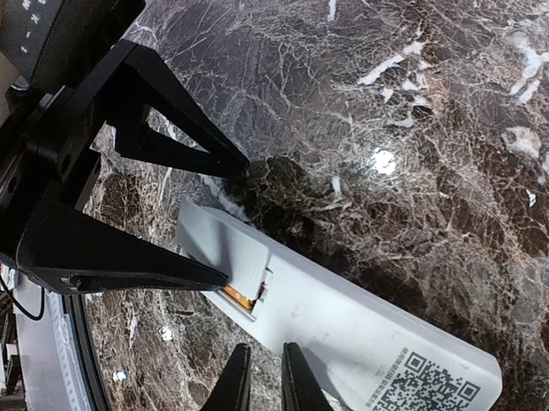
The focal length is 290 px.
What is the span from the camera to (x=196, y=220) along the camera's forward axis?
0.14 meters

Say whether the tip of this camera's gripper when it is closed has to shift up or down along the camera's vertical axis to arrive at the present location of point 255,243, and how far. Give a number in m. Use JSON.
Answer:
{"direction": "up", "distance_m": 0.037}

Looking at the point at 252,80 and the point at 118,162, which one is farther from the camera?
the point at 118,162

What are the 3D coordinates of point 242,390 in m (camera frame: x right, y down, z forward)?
(-0.006, 0.047, 0.064)

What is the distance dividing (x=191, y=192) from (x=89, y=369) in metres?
0.22

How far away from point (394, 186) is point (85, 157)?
143mm

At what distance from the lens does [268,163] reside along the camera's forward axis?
149mm

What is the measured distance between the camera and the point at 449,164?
9.8cm

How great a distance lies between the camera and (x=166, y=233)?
0.613ft

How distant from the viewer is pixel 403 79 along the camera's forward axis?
0.378ft

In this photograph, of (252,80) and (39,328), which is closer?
(252,80)

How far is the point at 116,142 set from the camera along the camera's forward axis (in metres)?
0.14

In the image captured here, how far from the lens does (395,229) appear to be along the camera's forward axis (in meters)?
0.11

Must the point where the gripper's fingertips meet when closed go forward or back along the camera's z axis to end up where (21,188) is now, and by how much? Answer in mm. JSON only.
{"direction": "back", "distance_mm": 19}

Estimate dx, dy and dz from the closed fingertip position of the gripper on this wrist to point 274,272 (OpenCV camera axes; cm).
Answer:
(0.3, -2.7, 1.4)

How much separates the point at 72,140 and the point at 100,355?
0.22 meters

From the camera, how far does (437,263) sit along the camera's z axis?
93 mm

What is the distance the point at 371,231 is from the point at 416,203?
2.1cm

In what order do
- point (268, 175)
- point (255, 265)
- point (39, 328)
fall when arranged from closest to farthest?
1. point (255, 265)
2. point (268, 175)
3. point (39, 328)

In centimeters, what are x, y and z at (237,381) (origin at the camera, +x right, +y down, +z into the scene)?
(-0.8, 4.6, 6.7)

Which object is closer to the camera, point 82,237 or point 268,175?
point 82,237

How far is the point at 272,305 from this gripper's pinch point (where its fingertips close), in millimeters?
19

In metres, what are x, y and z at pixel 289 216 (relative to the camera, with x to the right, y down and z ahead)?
(0.011, 0.005, 0.135)

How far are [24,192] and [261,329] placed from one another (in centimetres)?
9.9

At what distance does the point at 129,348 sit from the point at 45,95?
0.19 meters

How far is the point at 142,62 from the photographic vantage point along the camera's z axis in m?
0.11

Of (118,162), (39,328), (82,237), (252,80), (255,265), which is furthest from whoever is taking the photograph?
(39,328)
